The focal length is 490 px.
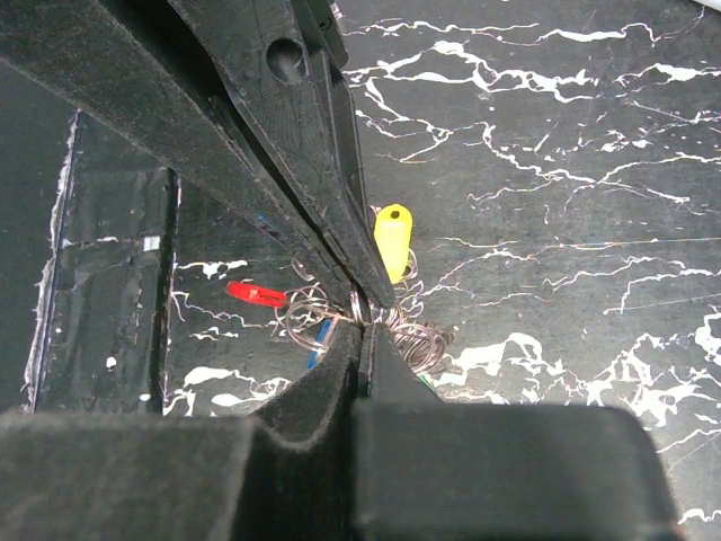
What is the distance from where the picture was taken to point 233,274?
0.981 feet

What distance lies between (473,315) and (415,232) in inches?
2.44

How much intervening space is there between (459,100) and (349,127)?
193 mm

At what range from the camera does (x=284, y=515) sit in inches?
1.86

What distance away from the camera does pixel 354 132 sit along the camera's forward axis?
166mm

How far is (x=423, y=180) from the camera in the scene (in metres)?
0.312

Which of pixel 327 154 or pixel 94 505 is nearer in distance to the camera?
pixel 94 505

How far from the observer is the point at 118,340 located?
291 millimetres

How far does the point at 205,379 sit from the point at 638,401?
24.4 cm

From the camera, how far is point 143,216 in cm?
31.6

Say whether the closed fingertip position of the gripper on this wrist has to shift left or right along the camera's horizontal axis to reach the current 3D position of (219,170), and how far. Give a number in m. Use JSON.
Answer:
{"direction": "left", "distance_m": 0.035}

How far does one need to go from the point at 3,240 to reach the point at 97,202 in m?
0.059

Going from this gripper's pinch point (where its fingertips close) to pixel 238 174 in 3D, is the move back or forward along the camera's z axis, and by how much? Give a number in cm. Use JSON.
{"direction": "back", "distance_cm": 3.0}

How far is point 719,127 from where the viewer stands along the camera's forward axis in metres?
0.315

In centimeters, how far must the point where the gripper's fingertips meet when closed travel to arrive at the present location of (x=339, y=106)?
7.4

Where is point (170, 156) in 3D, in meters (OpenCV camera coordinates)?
(-0.043, -0.026, 0.113)

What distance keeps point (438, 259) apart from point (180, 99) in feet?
0.693

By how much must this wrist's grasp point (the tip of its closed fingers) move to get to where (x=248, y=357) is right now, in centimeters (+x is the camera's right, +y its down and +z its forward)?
(-6.5, 3.1, 13.3)

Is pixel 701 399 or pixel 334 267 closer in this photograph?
pixel 334 267

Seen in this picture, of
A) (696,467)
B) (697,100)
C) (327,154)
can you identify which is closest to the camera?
(327,154)

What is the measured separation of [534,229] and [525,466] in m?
0.288

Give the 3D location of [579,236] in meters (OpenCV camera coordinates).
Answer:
(0.136, -0.021, 0.295)

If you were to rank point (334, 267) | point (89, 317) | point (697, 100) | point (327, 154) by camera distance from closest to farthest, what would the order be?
point (327, 154) < point (334, 267) < point (89, 317) < point (697, 100)

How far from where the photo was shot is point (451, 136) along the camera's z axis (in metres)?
0.322

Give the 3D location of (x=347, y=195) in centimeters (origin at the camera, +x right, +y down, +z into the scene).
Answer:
(-0.3, -2.0, 13.3)

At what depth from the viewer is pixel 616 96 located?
0.326 meters
